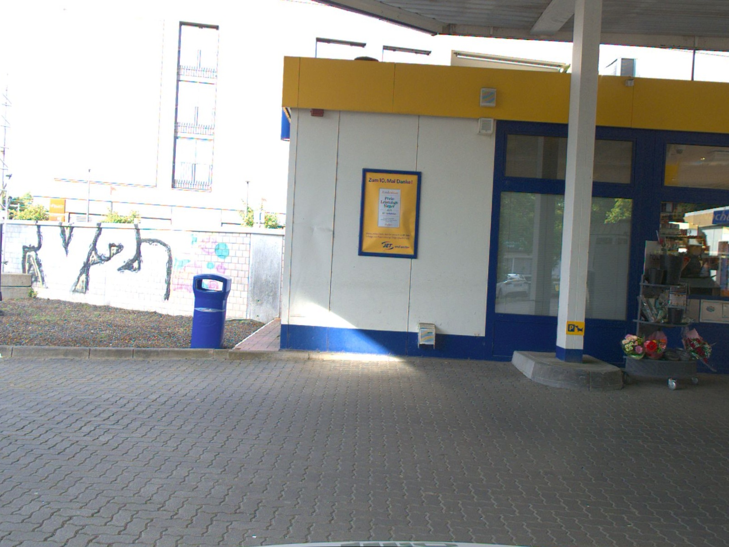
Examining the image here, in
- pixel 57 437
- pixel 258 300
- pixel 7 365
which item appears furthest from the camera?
pixel 258 300

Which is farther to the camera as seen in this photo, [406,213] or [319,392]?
[406,213]

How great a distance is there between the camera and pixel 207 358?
9216mm

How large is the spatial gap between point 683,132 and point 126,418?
7.33 metres

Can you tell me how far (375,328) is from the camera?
9.25 m

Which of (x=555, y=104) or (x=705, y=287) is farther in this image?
(x=705, y=287)

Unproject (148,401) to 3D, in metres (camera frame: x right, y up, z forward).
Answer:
(-2.04, -1.15, 6.94)

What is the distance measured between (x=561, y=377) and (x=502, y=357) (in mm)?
1412

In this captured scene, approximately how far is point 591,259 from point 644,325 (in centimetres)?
117

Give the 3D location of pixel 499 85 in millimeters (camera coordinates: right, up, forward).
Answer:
(1675, 2233, 9141)

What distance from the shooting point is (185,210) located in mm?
39254

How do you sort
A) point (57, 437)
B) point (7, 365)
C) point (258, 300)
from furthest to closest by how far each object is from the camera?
point (258, 300) > point (7, 365) > point (57, 437)

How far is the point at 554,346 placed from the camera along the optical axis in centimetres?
932

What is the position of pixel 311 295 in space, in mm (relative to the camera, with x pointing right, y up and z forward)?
(-673, -261, 9286)

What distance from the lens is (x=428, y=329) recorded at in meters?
9.20

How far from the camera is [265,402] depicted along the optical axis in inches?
272

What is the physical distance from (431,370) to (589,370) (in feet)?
5.84

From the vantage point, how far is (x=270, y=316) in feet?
46.2

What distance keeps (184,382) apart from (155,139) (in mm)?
33334

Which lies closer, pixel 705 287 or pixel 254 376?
pixel 254 376

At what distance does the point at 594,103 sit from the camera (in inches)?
327

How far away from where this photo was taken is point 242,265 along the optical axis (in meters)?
14.2

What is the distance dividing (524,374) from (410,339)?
1.52 meters
